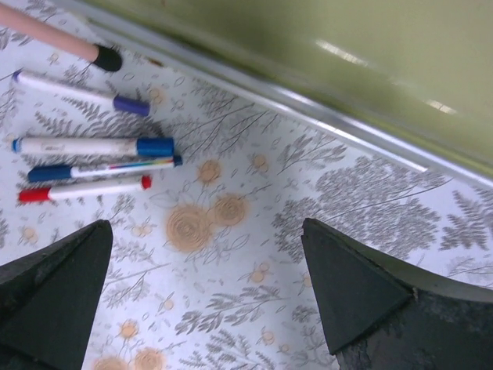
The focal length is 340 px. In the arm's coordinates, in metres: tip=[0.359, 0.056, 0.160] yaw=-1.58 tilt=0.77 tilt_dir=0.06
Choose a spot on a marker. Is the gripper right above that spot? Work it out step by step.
Marker: pixel (47, 84)
Going straight down, the gripper lands at: (220, 187)
Gap right in the picture ≈ -0.150 m
Gap up in the picture ≈ 0.092 m
Picture right, in the arm's axes = (cos(yaw), sin(yaw)) = (cos(-1.58), sin(-1.58)) = (-0.009, -1.000)
Picture up, in the arm's axes = (-sin(yaw), cos(yaw)) = (1.000, -0.009)
Move = gap right × picture right + gap up × picture up = -0.150 × (-0.009, -1.000) + 0.092 × (1.000, -0.009) = (0.093, 0.149) m
Goal = tip + move = (0.359, 0.056) + (0.093, 0.149) = (0.452, 0.205) m
Distance to move = √(0.093² + 0.149²) = 0.176 m
Lined up (within 0.02 m)? 0.176 ≥ 0.02, so no
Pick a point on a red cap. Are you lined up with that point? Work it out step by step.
Red cap: pixel (37, 194)
Going straight down, the gripper lands at: (220, 187)
Gap right in the picture ≈ -0.166 m
Gap up in the picture ≈ -0.006 m
Picture right, in the arm's axes = (cos(yaw), sin(yaw)) = (cos(-1.58), sin(-1.58)) = (-0.009, -1.000)
Picture up, in the arm's axes = (-sin(yaw), cos(yaw)) = (1.000, -0.009)
Move = gap right × picture right + gap up × picture up = -0.166 × (-0.009, -1.000) + (-0.006) × (1.000, -0.009) = (-0.005, 0.166) m
Goal = tip + move = (0.359, 0.056) + (-0.005, 0.166) = (0.354, 0.222) m
Distance to move = √((-0.005)² + 0.166²) = 0.166 m
Lined up (within 0.02 m)? 0.166 ≥ 0.02, so no
